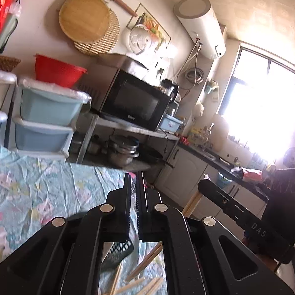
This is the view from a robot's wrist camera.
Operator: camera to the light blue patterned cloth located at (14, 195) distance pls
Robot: 30.4 centimeters
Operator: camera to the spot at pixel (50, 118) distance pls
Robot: 57.6 centimeters
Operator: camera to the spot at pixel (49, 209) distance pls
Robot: 35.3 centimeters
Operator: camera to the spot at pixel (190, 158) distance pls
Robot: 166.0 centimeters
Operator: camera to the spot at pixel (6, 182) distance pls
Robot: 31.7 centimeters
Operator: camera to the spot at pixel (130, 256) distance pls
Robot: 34.7 centimeters
